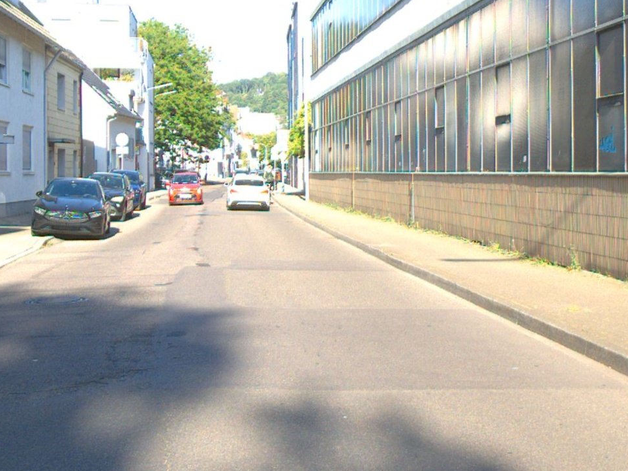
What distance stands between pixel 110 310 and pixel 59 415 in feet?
17.2

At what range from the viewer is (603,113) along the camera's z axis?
1465cm

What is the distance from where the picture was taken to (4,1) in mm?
33932

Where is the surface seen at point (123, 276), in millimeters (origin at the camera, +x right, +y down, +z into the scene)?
(-2995, 619, 16554)

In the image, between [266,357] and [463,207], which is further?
[463,207]

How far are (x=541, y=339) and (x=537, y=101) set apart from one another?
7314mm

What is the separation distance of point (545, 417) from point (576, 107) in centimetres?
942

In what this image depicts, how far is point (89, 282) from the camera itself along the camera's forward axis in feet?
51.9

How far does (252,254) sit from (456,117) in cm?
536

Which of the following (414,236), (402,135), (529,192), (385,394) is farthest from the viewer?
(402,135)

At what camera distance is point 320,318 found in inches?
450

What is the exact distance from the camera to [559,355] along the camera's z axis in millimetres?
9400

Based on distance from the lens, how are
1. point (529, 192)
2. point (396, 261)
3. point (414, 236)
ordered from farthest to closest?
point (414, 236)
point (396, 261)
point (529, 192)

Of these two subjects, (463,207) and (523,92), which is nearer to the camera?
(523,92)

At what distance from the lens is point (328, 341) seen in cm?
990

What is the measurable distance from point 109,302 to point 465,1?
11.7m

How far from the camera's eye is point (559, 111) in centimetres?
1627

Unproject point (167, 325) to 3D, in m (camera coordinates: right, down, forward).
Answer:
(-1.52, 0.88, 10.92)

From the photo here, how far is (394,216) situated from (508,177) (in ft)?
35.9

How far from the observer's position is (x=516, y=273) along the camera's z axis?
15597 millimetres

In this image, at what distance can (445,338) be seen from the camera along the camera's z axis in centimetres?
1005

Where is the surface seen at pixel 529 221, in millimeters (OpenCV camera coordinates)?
(3594, -226, 17644)

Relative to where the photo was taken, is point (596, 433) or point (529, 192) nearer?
point (596, 433)
